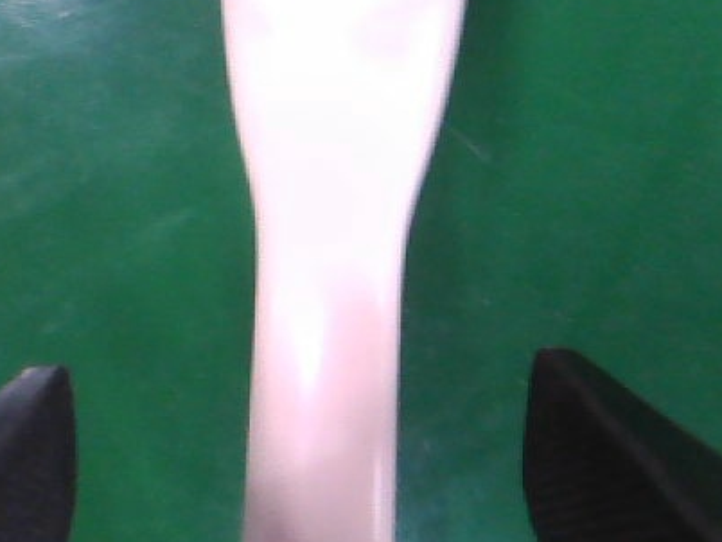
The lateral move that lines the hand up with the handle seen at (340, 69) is 7 mm to the right.
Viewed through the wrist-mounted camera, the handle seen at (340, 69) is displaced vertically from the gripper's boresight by 40 mm up.
